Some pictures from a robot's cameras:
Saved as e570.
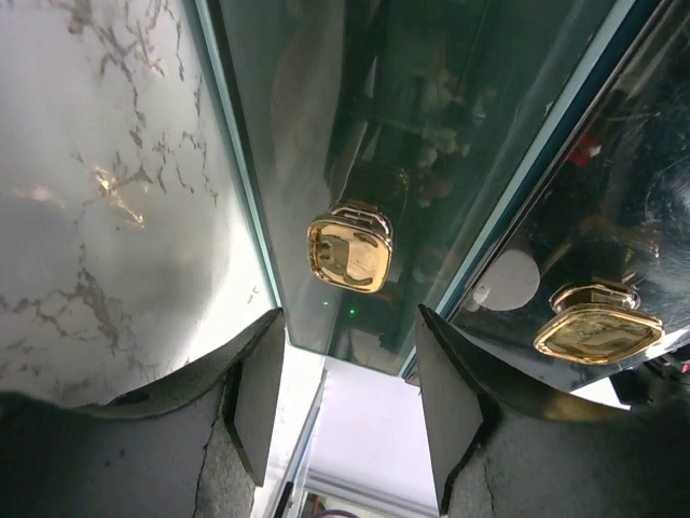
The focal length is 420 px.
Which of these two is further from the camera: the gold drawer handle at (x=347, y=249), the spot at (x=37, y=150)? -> The gold drawer handle at (x=347, y=249).
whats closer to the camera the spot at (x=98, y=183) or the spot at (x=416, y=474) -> The spot at (x=98, y=183).
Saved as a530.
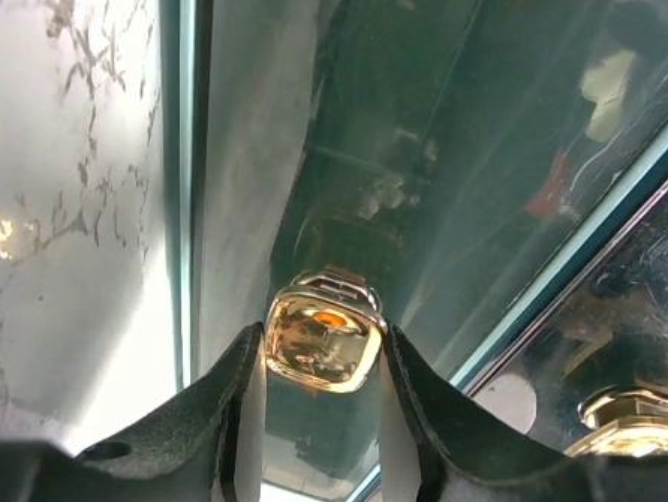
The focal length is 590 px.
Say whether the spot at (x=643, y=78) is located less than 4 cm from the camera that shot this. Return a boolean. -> False
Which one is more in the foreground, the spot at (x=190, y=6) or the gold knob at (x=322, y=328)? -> The spot at (x=190, y=6).
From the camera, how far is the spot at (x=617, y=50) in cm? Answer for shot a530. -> Roughly 8.3 cm.
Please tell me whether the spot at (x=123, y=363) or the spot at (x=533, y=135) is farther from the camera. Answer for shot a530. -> The spot at (x=123, y=363).
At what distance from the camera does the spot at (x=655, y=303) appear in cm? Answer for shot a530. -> Roughly 11.6 cm.
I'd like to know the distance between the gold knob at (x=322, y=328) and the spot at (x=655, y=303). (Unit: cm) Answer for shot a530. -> Roughly 6.8 cm.
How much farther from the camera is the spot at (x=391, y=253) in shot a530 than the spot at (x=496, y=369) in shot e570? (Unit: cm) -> 4.0 cm.
